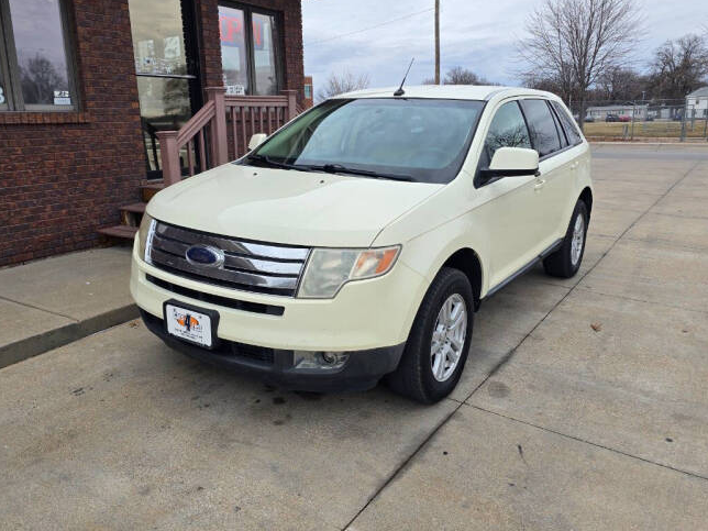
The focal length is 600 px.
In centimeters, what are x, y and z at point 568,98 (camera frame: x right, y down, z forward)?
(1226, -956, 3458)

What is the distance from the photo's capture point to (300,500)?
8.63 feet

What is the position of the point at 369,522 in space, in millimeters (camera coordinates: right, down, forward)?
(64, 1065, 2510)

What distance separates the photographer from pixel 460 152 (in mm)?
3729

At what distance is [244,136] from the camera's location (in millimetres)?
7347

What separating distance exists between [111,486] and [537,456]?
6.61ft

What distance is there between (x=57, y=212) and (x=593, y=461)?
5673 millimetres

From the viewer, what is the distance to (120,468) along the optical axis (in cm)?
284

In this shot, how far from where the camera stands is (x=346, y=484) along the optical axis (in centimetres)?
275

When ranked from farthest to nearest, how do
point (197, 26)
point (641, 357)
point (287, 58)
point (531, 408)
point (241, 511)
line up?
point (287, 58) > point (197, 26) > point (641, 357) > point (531, 408) > point (241, 511)

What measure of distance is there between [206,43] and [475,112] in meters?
5.14

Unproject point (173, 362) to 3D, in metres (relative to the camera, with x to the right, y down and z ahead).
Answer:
(-1.20, 0.64, 3.95)

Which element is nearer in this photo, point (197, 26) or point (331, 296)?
point (331, 296)

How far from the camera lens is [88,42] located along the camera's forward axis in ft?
21.0

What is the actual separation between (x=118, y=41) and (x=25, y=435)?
5.06m

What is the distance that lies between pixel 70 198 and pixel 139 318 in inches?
95.9

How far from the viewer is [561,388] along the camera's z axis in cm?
368

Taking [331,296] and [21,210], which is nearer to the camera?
[331,296]

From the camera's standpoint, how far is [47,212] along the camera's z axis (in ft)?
20.4

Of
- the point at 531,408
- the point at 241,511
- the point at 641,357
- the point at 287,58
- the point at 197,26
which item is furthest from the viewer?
the point at 287,58

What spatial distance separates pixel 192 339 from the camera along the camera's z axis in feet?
10.2

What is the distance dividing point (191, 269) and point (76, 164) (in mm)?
4097

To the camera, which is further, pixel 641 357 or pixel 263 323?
pixel 641 357
